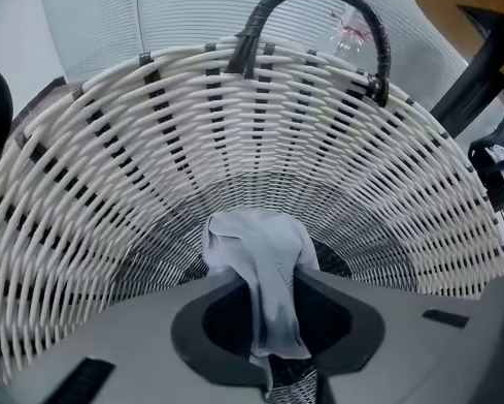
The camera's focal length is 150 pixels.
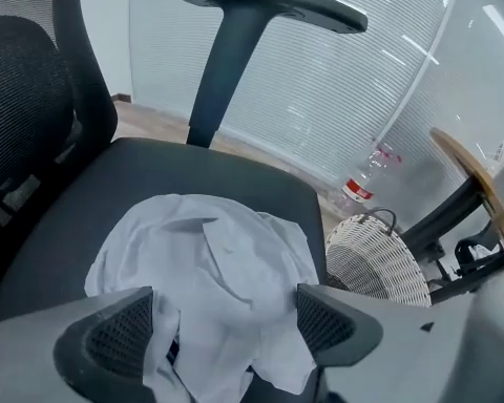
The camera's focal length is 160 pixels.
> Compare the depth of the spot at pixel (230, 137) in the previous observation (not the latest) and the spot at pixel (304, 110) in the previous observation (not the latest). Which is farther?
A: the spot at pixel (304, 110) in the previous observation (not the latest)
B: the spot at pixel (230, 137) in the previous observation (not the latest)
B
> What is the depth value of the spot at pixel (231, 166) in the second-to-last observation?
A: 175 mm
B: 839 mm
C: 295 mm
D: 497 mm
A
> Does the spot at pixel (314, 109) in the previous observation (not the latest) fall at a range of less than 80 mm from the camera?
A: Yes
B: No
B
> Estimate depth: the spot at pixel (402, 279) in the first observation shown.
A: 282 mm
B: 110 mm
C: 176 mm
C
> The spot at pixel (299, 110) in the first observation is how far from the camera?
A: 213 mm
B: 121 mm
B
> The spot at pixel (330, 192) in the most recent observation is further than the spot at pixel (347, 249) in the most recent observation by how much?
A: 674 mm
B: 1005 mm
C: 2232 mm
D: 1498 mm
A
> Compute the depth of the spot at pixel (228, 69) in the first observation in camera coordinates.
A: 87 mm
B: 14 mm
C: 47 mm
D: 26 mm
A
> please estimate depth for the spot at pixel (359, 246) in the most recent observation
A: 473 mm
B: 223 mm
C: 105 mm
A
